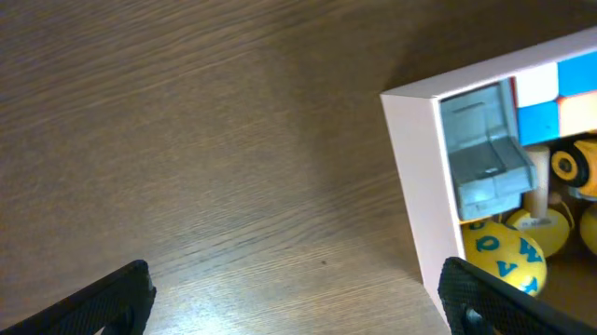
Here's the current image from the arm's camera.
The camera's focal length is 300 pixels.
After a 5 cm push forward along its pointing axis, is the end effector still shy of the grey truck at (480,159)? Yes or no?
Yes.
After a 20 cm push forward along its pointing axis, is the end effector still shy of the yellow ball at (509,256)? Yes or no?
No.
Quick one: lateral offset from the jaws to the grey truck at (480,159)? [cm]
Right: 10.7 cm.
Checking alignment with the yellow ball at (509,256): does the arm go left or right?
Right.
